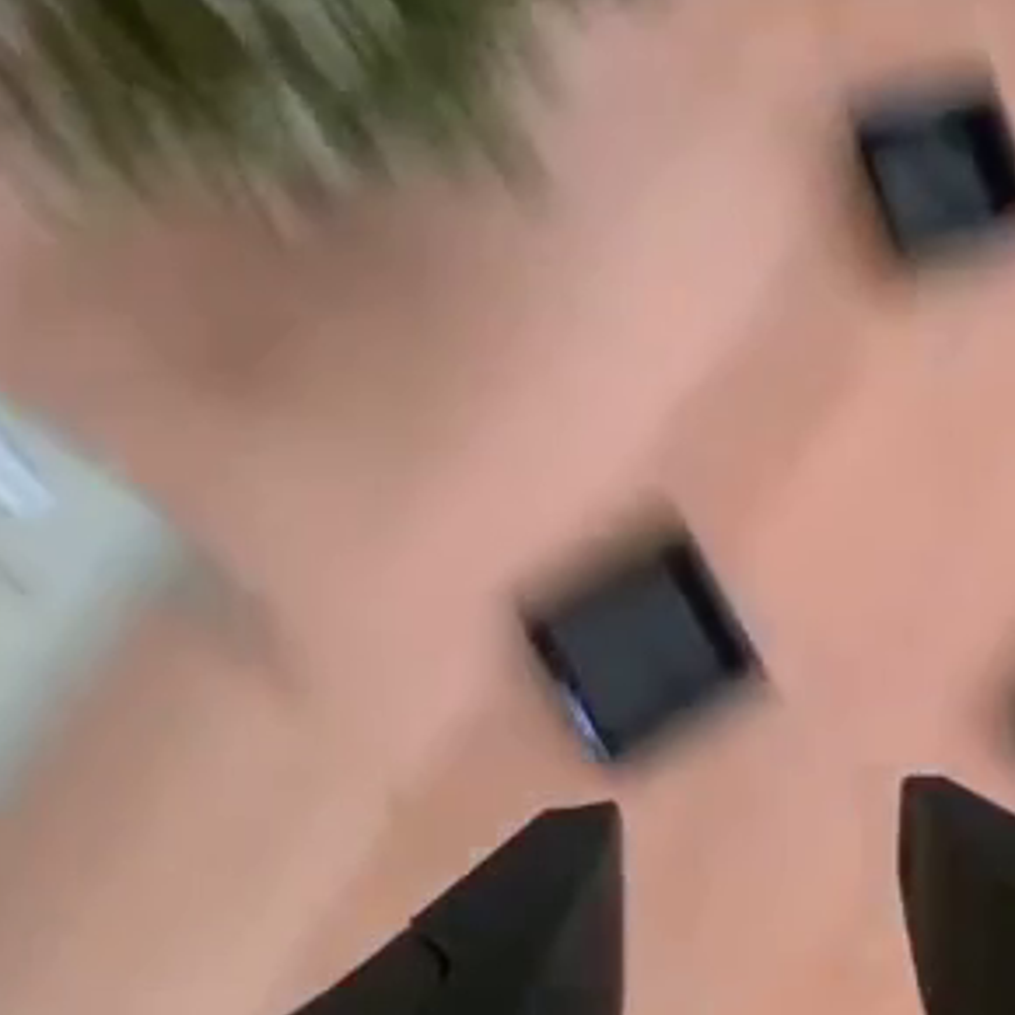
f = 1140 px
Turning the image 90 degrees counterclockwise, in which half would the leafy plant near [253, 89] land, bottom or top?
Bottom
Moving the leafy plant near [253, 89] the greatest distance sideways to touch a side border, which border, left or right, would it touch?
Right
